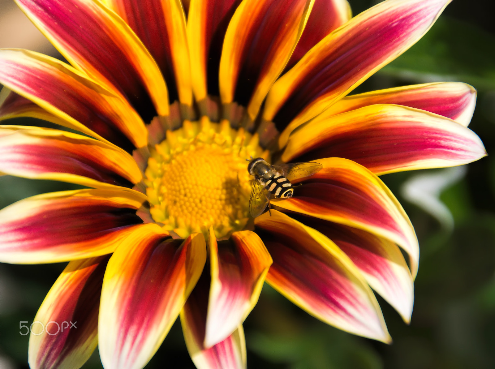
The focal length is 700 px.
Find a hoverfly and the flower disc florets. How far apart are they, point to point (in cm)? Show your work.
Hoverfly: pixel (274, 181), depth: about 11.0 cm
Flower disc florets: pixel (202, 178), depth: about 12.0 cm
Difference in the image plane: about 1.2 cm
Depth difference = 12.0 - 11.0 = 1.0 cm
Straight-line distance = sqrt(difference in the image plane^2 + depth difference^2) = sqrt(1.2^2 + 1.0^2) = 1.6 cm
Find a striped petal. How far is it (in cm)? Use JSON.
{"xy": [387, 140], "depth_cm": 10.0}
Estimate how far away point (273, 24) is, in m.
0.107
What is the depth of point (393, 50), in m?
0.101
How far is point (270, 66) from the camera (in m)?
0.110
